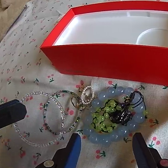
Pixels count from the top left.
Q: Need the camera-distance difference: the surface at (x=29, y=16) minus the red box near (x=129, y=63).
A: The surface at (x=29, y=16) is farther by 13.4 inches.
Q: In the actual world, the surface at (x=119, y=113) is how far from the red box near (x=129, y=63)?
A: Just about 2.0 inches.
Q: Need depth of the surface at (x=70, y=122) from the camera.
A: It's 6.7 inches away.
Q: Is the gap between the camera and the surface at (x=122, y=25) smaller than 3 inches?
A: nope
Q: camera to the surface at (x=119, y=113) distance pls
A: It's roughly 5.5 inches from the lens.
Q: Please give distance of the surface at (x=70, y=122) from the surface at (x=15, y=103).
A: The distance is about 2.8 inches.
